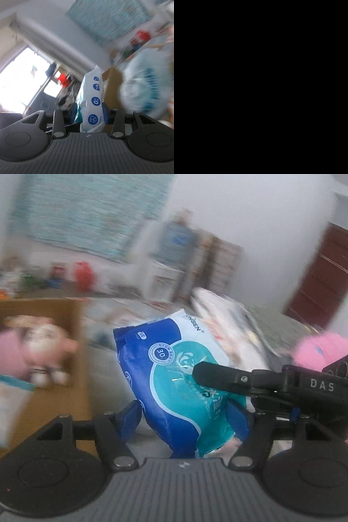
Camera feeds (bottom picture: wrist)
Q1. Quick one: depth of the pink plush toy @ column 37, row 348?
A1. Estimated at 30.4 centimeters.

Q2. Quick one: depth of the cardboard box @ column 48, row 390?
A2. Estimated at 30.4 centimeters.

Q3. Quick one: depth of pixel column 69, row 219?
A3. Estimated at 123.1 centimeters.

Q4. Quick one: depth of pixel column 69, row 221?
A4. Estimated at 123.7 centimeters.

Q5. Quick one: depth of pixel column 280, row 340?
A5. Estimated at 70.8 centimeters.

